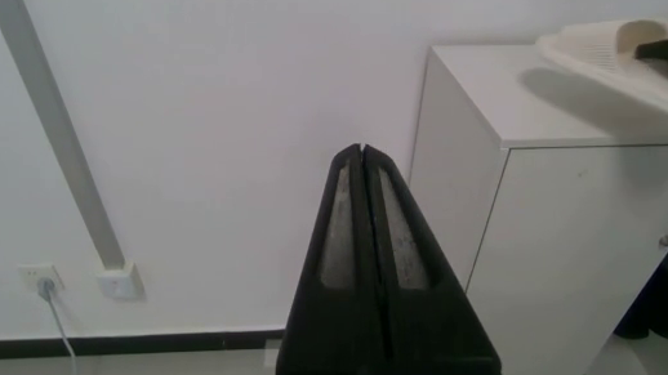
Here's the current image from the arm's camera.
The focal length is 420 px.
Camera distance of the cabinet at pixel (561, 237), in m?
Approximately 0.540 m.
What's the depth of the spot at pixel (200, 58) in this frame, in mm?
Approximately 662 mm.
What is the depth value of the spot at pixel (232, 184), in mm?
Approximately 809 mm.
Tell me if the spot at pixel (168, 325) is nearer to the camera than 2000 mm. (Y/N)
Y.
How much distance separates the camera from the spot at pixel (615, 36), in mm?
Approximately 442 mm.
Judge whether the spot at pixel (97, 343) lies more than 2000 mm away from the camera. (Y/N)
N.
